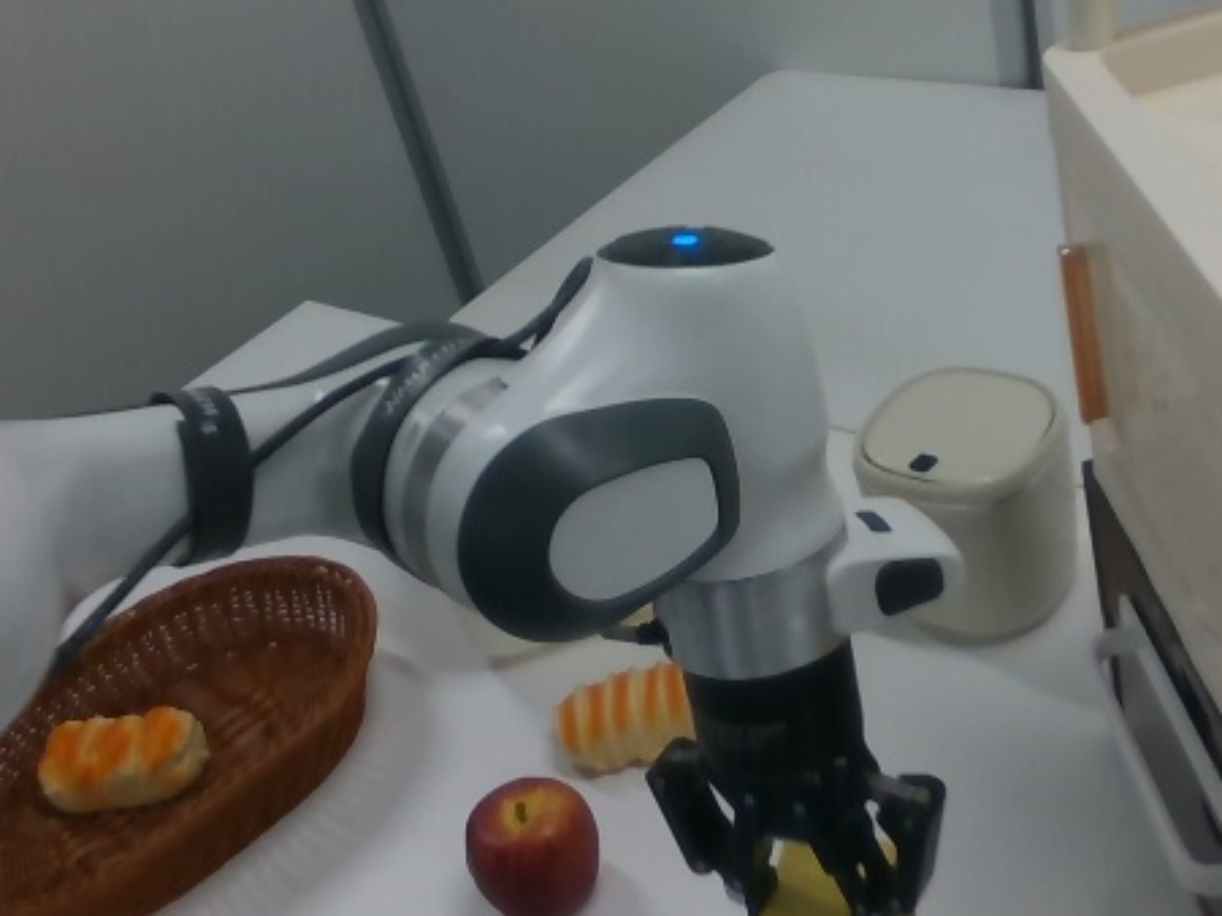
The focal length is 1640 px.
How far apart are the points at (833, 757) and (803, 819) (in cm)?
3.9
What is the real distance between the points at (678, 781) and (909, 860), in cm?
11.5
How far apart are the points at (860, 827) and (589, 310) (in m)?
0.287
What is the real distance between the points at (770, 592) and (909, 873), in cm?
15.6
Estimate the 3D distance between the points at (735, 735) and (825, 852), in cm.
7.9
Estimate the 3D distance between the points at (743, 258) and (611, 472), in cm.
10.0
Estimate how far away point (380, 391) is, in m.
0.649
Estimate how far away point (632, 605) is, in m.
0.607
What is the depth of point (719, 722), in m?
0.695
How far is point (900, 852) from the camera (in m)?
0.712
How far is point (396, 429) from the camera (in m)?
0.626
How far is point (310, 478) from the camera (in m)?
0.654
